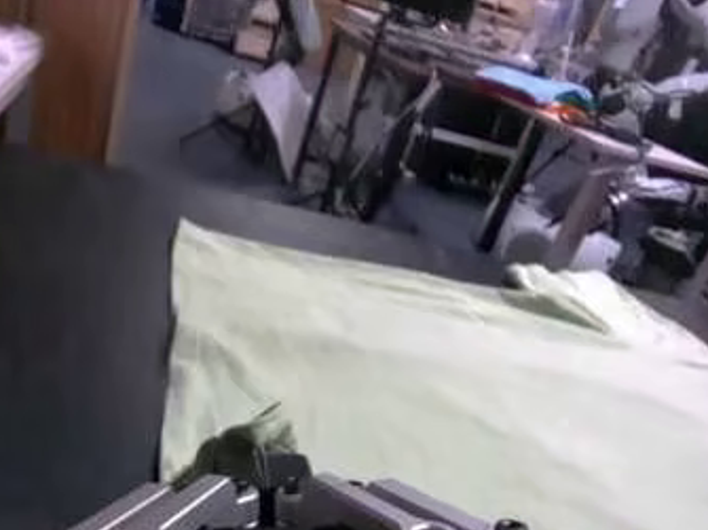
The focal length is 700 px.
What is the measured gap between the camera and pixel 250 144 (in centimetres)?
365.3

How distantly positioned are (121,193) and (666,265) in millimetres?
3227

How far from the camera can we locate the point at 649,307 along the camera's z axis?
776mm

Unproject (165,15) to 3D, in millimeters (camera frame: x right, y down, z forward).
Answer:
(-1795, -2375, 6518)

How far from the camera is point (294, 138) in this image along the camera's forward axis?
344.8cm

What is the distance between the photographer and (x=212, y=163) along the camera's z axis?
3.320m

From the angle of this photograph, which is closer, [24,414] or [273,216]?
[24,414]

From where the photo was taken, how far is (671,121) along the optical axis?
9.681 feet

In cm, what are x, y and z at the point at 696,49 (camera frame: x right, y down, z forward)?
(123.6, -78.7, 284.2)

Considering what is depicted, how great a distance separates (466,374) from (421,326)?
0.198 feet

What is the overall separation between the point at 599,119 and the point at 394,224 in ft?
4.671

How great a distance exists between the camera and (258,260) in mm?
555

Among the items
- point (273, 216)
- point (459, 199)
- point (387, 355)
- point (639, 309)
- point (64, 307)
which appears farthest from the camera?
point (459, 199)

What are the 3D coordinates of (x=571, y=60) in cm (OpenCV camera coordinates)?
(90.7, -87.0, 321.2)

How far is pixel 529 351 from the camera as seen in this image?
1.886ft

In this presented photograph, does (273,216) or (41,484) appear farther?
(273,216)

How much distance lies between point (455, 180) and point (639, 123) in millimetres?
1570

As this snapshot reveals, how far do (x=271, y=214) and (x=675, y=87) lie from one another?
99.05 inches

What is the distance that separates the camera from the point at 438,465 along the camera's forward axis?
393 millimetres

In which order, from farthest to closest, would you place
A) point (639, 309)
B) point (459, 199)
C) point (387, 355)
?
point (459, 199) → point (639, 309) → point (387, 355)

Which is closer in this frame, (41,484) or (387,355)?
(41,484)

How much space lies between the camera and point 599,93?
294.1cm

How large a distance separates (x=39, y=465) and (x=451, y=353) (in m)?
0.314
